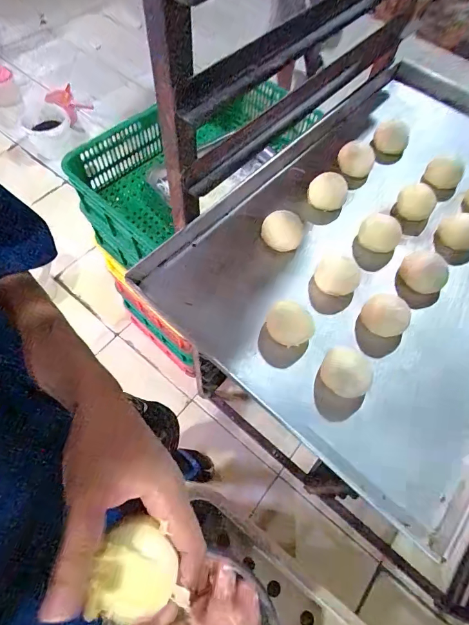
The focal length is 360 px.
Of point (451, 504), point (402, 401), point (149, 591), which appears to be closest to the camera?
point (149, 591)

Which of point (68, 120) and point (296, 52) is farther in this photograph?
point (68, 120)

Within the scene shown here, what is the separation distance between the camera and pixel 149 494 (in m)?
0.226

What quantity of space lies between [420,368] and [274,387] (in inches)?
7.38

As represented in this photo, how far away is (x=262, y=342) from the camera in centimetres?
45.6

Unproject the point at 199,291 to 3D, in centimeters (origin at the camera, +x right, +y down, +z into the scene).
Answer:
(-4.8, -2.9, 49.8)

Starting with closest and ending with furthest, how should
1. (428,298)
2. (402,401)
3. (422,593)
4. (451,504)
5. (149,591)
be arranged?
(149,591)
(451,504)
(402,401)
(428,298)
(422,593)

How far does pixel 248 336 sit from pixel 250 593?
27.8cm

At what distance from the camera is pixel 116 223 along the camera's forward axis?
802 millimetres

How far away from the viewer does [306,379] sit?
43.5 cm

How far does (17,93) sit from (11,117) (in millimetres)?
150

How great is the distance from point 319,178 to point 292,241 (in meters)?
0.125

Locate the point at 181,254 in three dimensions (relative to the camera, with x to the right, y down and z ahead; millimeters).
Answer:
(-76, -83, 522)

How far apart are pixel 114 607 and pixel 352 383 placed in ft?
1.018

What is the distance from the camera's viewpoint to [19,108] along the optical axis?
1.899 m

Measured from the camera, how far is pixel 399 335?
466 millimetres

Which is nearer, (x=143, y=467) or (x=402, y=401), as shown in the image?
(x=143, y=467)

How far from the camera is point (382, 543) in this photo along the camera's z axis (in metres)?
1.125

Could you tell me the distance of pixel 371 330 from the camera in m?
0.468

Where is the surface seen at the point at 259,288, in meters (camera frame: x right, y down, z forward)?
(0.034, -0.032, 0.498)

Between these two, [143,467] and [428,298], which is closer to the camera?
[143,467]

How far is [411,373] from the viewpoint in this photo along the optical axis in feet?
1.489

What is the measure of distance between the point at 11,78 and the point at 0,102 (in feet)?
0.722
